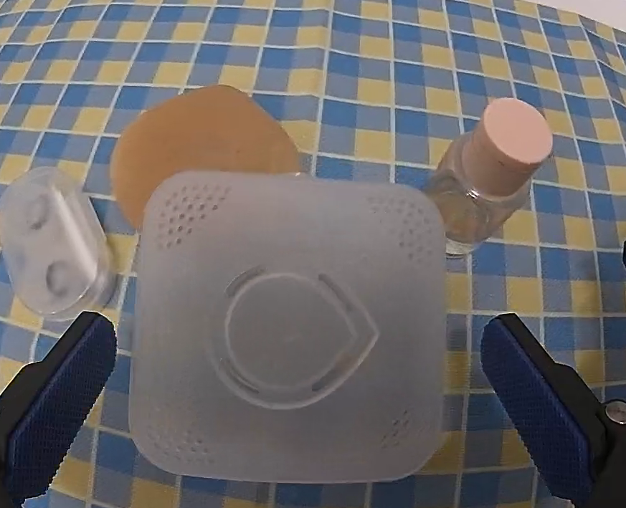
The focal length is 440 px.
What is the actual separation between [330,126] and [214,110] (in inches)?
1.81

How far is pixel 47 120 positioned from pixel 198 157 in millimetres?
86

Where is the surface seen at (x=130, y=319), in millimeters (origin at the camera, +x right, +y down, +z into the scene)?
(-60, 23, 137)

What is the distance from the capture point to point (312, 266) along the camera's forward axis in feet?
0.359

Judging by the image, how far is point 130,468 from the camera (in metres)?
0.121

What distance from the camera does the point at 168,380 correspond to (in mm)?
102

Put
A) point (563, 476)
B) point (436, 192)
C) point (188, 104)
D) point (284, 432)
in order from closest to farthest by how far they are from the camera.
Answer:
point (563, 476), point (284, 432), point (436, 192), point (188, 104)

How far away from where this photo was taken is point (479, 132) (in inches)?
3.91

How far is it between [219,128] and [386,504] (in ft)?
0.448

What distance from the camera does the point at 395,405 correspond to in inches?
4.14

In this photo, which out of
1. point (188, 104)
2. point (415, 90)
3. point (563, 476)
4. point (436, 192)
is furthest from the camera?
point (415, 90)

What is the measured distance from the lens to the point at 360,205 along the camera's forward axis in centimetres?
11.3

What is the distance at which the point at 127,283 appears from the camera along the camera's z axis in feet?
0.462

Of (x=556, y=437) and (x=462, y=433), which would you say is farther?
(x=462, y=433)

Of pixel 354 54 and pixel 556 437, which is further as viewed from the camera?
pixel 354 54

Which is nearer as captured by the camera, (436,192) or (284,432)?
(284,432)

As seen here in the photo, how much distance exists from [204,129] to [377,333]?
0.292 feet

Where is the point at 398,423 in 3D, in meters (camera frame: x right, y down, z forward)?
(0.021, 0.043, 0.105)

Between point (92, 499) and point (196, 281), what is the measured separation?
0.088m

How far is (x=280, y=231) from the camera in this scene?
4.35 inches

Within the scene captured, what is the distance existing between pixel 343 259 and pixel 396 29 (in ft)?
0.444

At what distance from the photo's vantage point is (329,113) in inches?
6.59

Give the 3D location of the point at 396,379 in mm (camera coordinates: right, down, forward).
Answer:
(21, 32, 106)
